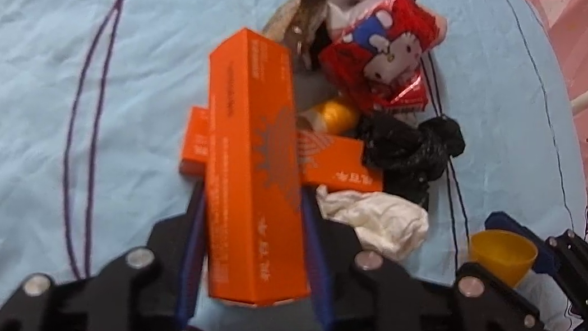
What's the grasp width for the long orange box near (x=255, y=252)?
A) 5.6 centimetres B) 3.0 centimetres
B)
